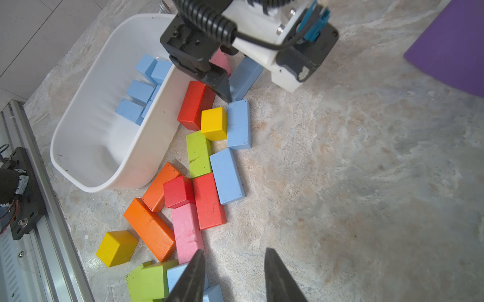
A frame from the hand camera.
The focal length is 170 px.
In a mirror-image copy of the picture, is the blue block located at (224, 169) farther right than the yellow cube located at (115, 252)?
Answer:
no
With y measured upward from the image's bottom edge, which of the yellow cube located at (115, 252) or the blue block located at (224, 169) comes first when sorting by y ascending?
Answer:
the yellow cube
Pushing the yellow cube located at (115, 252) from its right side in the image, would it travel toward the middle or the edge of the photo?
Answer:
the edge
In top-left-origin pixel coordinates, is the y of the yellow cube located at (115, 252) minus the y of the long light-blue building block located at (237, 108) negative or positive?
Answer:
positive
